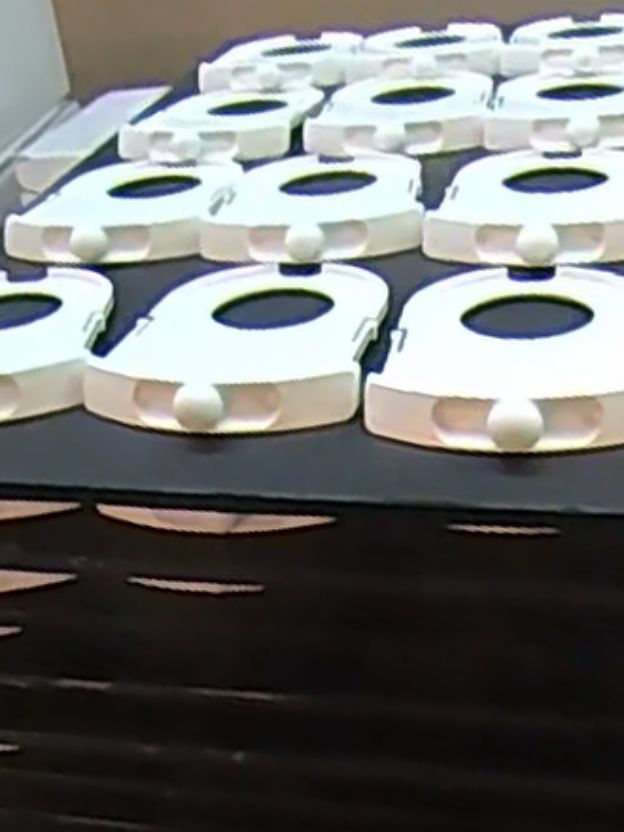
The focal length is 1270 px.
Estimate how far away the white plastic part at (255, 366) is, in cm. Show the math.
Endpoints: (88, 360), (365, 352)
Physical size ≈ 6.3 cm
Size in pixels = √((365 − 88)² + (360 − 352)²) = 277 px
Depth = focal length × physical size ÷ size in pixels = 1270 × 6.3 ÷ 277 = 28.9 cm
